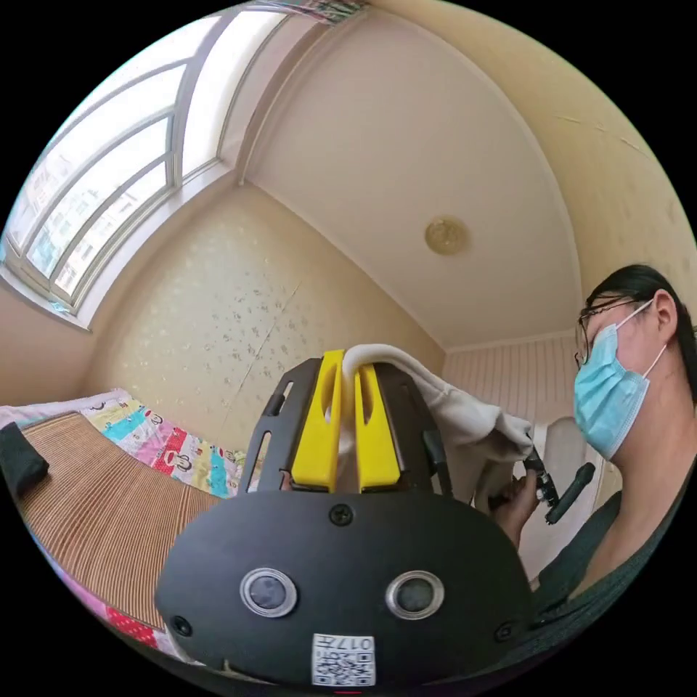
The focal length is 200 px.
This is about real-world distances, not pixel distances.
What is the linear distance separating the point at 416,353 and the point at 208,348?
9.449 feet

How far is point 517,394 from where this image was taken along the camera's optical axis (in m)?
2.447

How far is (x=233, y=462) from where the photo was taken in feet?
4.785

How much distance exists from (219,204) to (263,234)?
26.38 inches

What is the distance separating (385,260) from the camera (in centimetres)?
251.7

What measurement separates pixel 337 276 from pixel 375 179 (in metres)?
1.274

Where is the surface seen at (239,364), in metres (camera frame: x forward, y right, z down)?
(1.788, -1.081, 0.101)

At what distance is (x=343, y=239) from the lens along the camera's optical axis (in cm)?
241.5

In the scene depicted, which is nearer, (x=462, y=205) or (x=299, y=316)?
(x=462, y=205)

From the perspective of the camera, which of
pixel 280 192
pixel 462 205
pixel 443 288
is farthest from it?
pixel 443 288

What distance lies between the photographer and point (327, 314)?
7.912 feet

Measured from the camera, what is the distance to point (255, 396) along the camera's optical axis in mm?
1846

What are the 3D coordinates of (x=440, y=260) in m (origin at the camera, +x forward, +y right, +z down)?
(2.185, 1.061, -1.129)

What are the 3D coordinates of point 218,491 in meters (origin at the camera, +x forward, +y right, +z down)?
(0.926, -0.815, 0.835)

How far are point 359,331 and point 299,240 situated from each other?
1.385 m

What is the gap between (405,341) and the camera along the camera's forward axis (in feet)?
10.562

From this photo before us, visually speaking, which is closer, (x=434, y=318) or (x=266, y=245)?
(x=266, y=245)

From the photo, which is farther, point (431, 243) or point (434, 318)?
point (434, 318)

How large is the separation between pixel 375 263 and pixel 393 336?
3.590 feet

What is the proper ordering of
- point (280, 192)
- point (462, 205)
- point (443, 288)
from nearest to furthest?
point (462, 205)
point (280, 192)
point (443, 288)

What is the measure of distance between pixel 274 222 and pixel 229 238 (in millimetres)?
583

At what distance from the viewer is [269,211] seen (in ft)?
6.563

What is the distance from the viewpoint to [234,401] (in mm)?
1720
